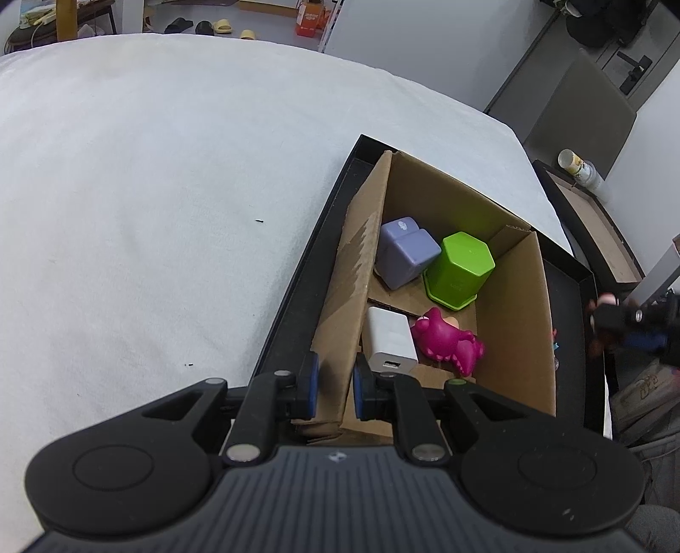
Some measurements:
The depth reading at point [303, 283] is 0.245 m.
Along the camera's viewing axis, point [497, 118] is 1.255 m out.
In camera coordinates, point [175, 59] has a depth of 0.369 m.
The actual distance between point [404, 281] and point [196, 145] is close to 0.251 m.
